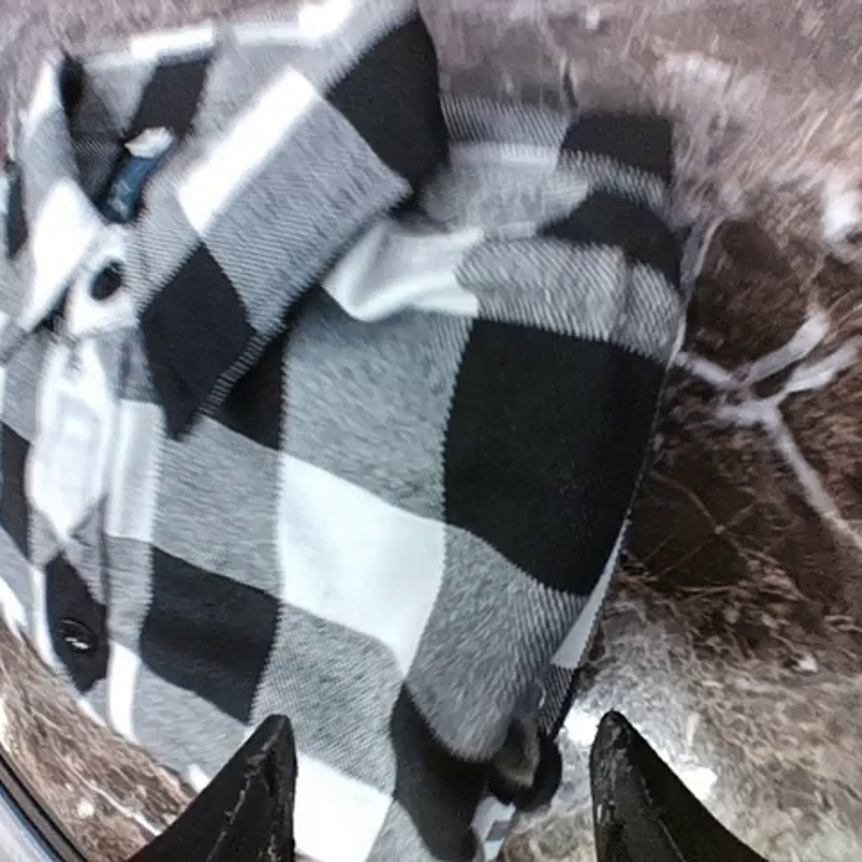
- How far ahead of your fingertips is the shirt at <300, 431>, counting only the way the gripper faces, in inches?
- 1.7 in
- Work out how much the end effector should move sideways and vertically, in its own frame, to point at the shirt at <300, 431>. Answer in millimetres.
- 28 mm left, 37 mm up
